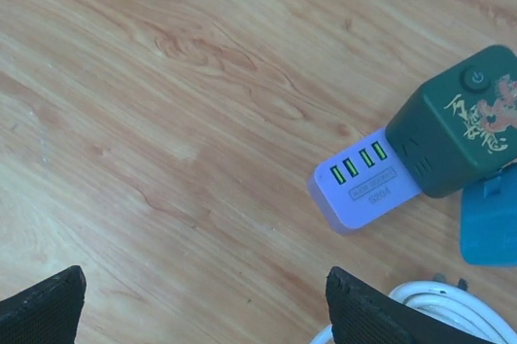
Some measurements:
### Cropping slivers off the image's lower edge, which object is lost sooner, the purple power strip or the dark green cube plug located at <480, 114>?
The purple power strip

### From the camera's view, is it untrue that the purple power strip is not to the left of the blue plug located at <514, 225>?
Yes

### Going left to right through the image, is the purple power strip the first of the purple power strip and the blue plug located at <514, 225> you would count?
Yes

